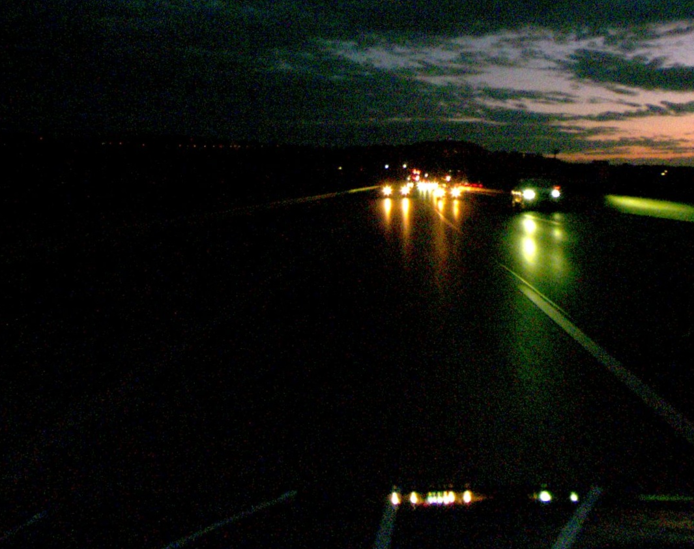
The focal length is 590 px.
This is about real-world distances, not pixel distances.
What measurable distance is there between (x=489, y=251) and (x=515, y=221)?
9337 mm

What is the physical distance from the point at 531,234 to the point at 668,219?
731 cm

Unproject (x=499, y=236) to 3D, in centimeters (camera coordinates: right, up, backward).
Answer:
(448, 107, -1686)

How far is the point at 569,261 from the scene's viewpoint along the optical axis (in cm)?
1146

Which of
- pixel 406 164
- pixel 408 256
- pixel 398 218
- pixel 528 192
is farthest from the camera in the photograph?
pixel 406 164

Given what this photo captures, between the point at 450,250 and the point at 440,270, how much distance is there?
3032 millimetres

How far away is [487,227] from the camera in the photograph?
20.2m

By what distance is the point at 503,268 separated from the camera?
11011 mm

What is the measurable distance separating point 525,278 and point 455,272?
1.42m

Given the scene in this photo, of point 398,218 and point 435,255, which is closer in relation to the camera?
point 435,255

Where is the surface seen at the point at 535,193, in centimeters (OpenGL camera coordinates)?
(1069, 441, -3220)

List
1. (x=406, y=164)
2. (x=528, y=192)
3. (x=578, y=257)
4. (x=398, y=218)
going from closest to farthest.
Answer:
(x=578, y=257)
(x=398, y=218)
(x=528, y=192)
(x=406, y=164)

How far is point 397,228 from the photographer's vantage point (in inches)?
834

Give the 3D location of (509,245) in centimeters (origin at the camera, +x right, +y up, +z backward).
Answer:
(410, 70, -1457)

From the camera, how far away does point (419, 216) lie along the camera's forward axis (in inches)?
1069

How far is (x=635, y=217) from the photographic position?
22.1 meters

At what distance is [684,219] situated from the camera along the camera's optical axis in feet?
64.0

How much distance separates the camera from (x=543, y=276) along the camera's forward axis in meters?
9.96

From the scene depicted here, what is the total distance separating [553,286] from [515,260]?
304 cm

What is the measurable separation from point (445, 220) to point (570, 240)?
8.86 meters

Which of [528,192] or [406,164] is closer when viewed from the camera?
[528,192]

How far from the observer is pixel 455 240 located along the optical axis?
16256mm

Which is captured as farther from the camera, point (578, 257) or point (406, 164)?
point (406, 164)
